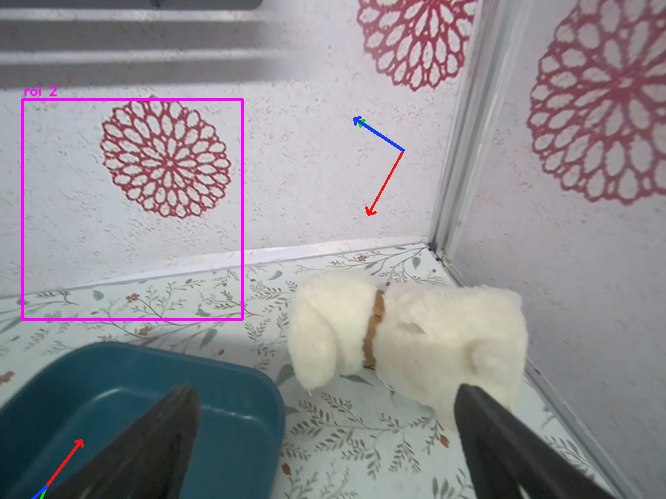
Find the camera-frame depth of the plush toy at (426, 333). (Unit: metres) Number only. 0.236
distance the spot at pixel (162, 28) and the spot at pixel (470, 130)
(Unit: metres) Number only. 0.435
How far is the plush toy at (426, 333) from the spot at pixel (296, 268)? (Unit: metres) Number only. 0.282
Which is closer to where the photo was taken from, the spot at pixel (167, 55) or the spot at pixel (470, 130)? spot at pixel (167, 55)
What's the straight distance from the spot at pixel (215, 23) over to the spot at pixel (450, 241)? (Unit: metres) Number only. 0.478
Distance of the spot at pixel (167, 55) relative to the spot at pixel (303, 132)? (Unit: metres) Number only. 0.189
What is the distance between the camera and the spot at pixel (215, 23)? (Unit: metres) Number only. 0.330
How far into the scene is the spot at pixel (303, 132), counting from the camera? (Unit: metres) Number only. 0.417
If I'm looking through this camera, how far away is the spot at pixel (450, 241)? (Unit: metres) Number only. 0.528
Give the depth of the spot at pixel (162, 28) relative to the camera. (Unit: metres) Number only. 0.323
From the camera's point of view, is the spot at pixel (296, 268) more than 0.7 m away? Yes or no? no
